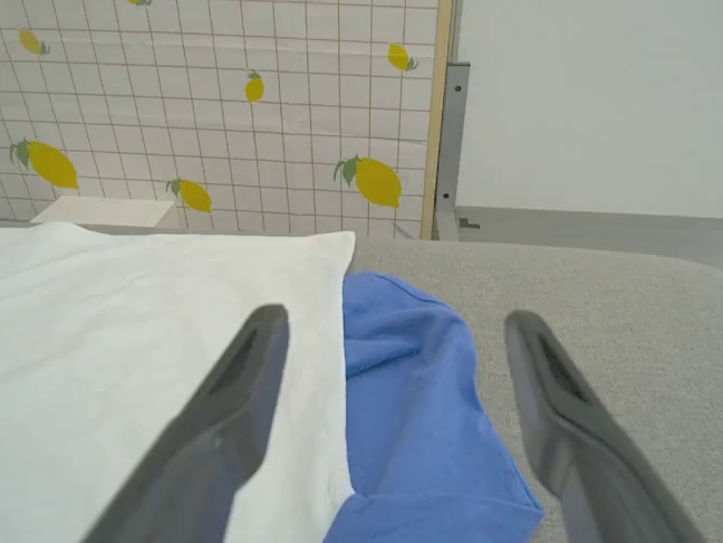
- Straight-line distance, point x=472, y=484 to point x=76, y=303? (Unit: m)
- About 0.286 metres
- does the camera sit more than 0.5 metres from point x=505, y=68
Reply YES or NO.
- YES
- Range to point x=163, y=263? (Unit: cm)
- About 42.5 centimetres
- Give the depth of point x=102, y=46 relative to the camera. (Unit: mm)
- About 889 millimetres
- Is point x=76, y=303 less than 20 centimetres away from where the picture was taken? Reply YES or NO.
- NO
